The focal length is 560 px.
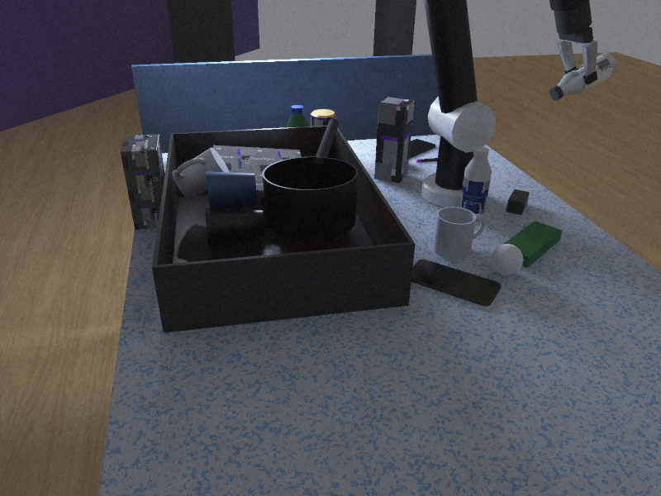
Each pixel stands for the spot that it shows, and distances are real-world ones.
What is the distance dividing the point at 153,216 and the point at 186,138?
263mm

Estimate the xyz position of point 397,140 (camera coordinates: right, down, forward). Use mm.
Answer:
(159, -257, 1327)

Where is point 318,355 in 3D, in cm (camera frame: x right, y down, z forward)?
(-1.8, 15.9, 82.8)

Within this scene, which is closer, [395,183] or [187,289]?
[187,289]

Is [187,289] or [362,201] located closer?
[187,289]

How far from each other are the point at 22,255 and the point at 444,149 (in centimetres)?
192.6

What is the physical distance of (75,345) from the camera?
1858 millimetres

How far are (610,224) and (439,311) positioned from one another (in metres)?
2.11

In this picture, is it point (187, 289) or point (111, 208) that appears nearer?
point (187, 289)

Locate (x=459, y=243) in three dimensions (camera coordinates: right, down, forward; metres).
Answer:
(0.244, -0.009, 1.052)

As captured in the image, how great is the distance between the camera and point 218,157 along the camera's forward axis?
1.16 m

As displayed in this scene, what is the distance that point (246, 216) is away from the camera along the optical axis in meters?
1.07

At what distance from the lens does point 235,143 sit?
1.35m

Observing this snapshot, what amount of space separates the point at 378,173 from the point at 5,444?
1.24 metres

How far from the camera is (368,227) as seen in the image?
1.14 metres

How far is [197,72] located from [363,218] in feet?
2.44

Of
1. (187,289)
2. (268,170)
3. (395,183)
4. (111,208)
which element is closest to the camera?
(187,289)

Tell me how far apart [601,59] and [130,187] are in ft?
3.46

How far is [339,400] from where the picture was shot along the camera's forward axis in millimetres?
750

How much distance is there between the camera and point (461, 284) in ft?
3.21

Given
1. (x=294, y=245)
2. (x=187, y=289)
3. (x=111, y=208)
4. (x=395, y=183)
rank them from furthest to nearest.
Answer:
(x=111, y=208)
(x=395, y=183)
(x=294, y=245)
(x=187, y=289)

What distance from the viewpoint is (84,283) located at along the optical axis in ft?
7.13

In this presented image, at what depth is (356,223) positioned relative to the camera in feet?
3.88
